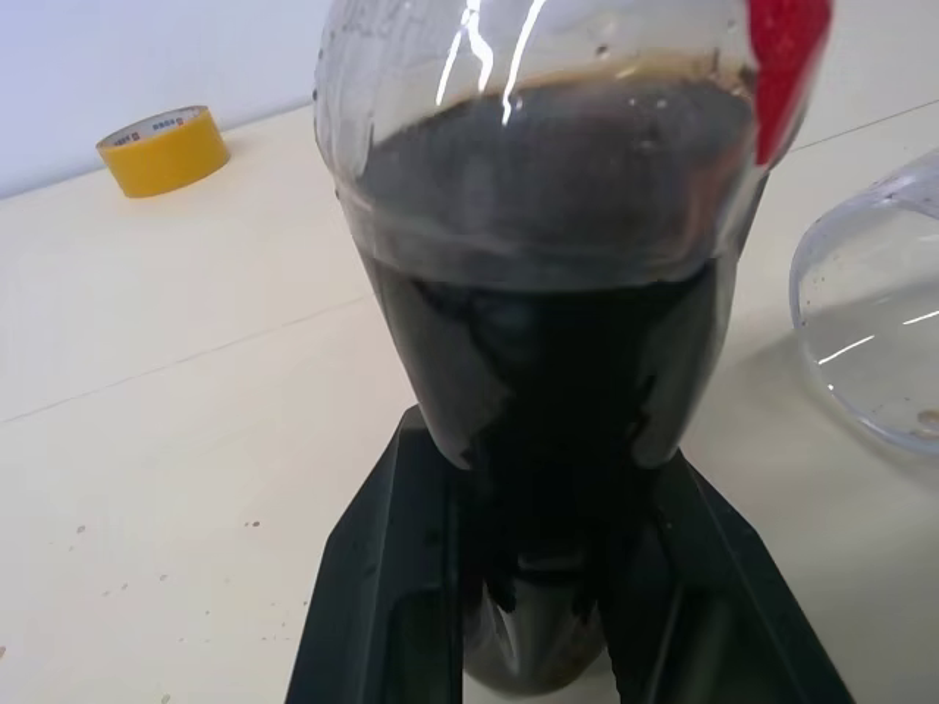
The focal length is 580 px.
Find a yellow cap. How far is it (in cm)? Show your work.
Pixel: (167, 150)
Edges: (114, 175), (217, 129)
Apparent span = sqrt((217 - 114)^2 + (175 - 129)^2) = 113 px
Actual span ≈ 9.2 cm
Depth = focal length * actual span / apparent span = 580 * 9.2 / 113 = 47.2 cm
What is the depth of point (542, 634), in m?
0.076
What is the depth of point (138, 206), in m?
0.472
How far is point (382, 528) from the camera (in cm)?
6.5
